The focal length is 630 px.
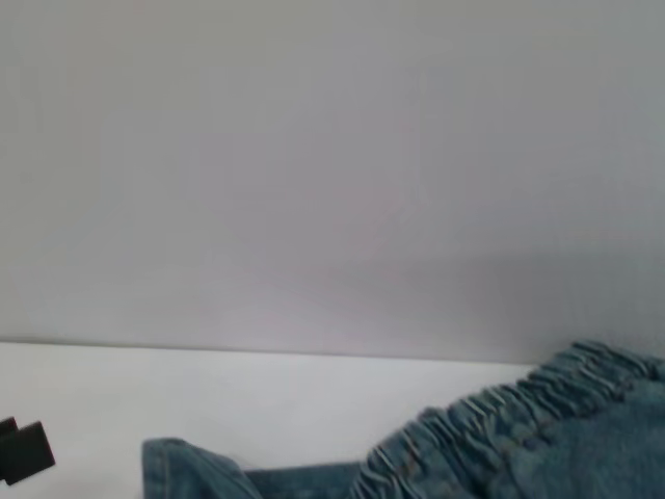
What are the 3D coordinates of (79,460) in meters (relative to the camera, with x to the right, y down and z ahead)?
(-0.178, 0.143, 0.435)

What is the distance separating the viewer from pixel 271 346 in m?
0.44

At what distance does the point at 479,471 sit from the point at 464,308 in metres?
0.10

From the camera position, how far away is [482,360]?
1.195 feet

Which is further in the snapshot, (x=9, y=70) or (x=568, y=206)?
(x=9, y=70)

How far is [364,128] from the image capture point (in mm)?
278

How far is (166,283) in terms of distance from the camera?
0.43 meters

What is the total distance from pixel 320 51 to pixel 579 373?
7.13 inches

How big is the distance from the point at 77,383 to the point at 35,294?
0.258 feet

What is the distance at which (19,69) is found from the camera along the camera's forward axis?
340 millimetres

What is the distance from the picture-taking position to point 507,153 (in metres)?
0.26

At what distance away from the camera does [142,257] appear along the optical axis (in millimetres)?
418

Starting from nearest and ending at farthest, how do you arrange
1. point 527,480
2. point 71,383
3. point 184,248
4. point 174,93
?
point 527,480 → point 174,93 → point 184,248 → point 71,383

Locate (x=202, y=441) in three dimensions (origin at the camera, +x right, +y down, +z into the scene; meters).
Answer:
(-0.088, 0.122, 0.405)

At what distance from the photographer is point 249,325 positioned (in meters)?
0.43

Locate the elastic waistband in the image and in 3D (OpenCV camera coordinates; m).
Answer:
(520, 417), at (0.076, 0.070, 0.266)

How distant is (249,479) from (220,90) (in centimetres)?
21.7

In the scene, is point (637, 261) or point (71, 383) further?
point (71, 383)
